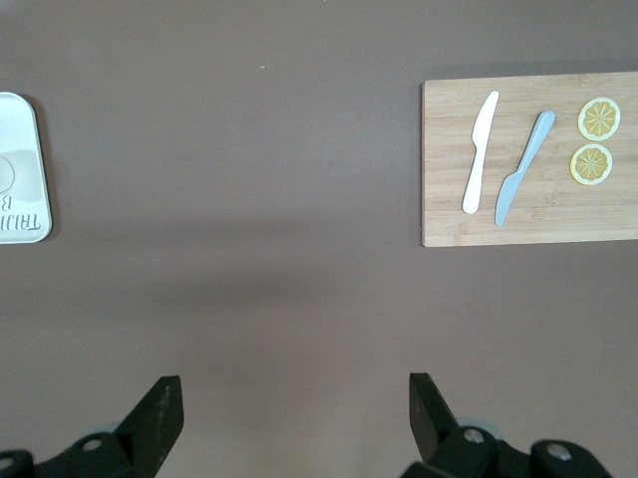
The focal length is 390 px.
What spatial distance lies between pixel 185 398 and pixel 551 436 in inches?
24.00

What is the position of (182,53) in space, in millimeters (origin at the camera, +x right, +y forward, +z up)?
(-198, 548, 268)

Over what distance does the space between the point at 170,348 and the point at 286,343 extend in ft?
0.61

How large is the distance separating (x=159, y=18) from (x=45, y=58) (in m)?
0.18

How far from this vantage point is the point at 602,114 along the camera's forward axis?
0.54 m

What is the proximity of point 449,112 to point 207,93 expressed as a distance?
346mm

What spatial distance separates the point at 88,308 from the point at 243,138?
367mm

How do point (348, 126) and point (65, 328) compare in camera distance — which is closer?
point (348, 126)

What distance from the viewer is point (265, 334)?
61.3 centimetres

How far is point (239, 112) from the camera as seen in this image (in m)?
0.56

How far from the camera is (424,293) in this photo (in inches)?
23.54

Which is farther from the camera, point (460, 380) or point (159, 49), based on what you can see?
point (460, 380)

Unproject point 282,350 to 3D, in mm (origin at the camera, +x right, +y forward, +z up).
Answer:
(-62, 617, -175)

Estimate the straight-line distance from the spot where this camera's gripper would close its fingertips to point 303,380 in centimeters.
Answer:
49.1

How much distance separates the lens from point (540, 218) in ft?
1.85

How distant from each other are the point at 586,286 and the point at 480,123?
0.997 feet

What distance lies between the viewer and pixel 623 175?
21.81 inches

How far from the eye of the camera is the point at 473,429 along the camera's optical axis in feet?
0.34

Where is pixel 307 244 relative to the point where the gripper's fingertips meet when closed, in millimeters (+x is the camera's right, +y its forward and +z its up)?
(-10, 425, 54)

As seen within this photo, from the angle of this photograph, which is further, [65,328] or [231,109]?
[65,328]

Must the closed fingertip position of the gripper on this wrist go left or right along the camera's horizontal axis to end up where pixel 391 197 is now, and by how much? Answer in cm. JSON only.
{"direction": "right", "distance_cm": 11.5}

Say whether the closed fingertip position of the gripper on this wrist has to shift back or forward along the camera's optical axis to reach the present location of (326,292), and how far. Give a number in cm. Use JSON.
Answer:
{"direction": "forward", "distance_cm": 43.7}

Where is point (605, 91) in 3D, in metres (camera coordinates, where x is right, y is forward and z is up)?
(0.399, 0.536, 0.210)

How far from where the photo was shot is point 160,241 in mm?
592

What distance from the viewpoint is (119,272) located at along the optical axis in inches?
23.65
